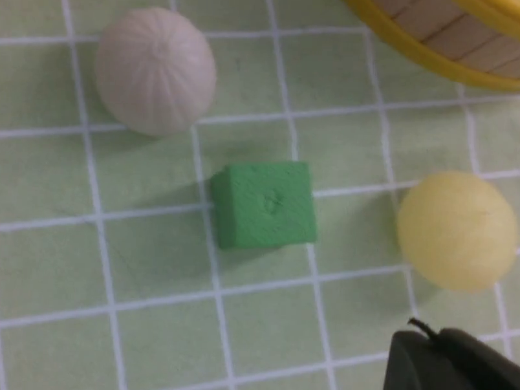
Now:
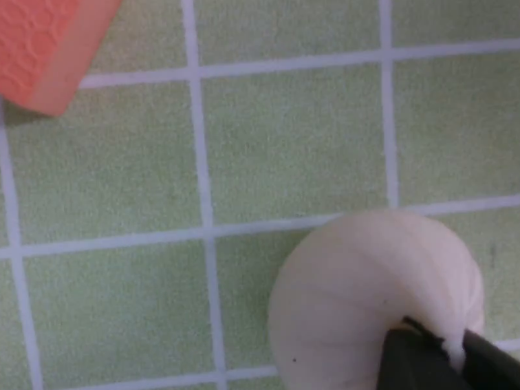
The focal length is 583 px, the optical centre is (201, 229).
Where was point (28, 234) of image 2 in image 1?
out of view
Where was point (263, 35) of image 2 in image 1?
out of view
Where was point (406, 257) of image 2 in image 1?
[179, 26]
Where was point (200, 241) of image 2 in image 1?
[73, 46]
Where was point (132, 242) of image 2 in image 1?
[31, 43]
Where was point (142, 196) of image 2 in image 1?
[37, 17]
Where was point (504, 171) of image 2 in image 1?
[245, 17]
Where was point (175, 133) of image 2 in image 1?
out of view
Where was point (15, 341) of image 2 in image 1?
out of view
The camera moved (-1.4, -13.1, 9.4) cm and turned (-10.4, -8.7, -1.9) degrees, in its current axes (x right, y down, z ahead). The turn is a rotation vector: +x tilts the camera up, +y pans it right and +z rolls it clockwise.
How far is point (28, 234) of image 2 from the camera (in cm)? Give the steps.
Match in image 1: out of view, so can't triangulate
Estimated depth: about 14.8 cm
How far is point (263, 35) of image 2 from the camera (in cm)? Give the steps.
Match in image 1: out of view, so can't triangulate
Estimated depth: about 14.5 cm
